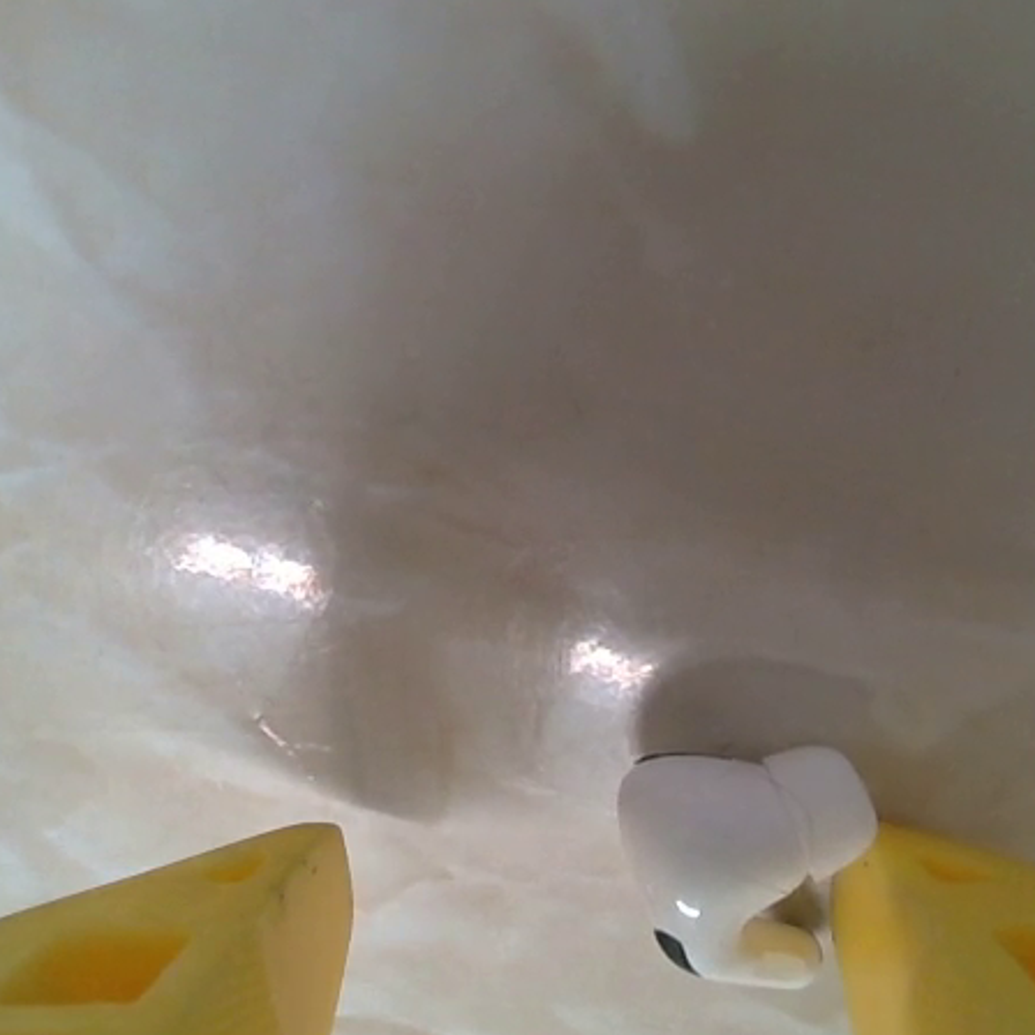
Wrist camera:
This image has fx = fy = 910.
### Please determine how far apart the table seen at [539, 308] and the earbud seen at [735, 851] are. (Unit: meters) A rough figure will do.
0.05 metres.

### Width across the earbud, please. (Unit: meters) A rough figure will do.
0.02 metres.

